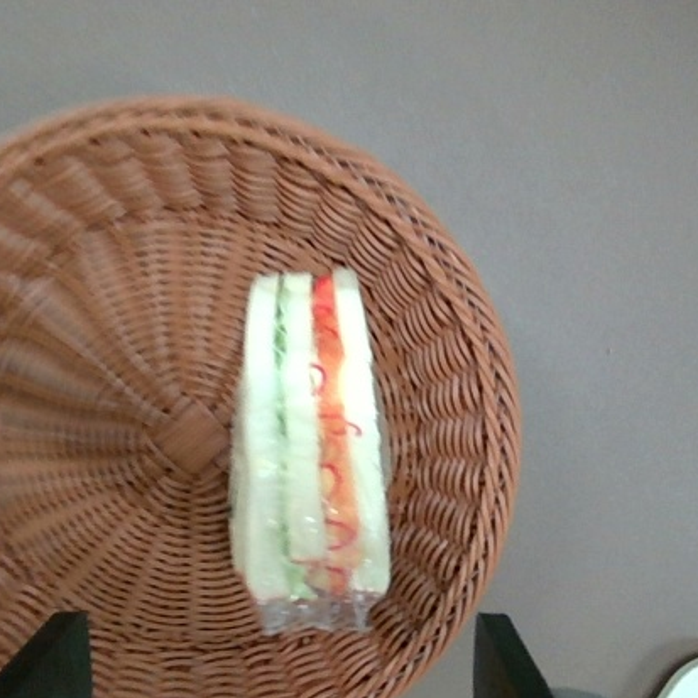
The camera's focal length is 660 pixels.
From the tips of the fingers, how far is it to the basket seen at (12, 425) in centimeters? Number only.
21.3
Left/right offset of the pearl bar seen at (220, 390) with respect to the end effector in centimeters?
Not in frame.
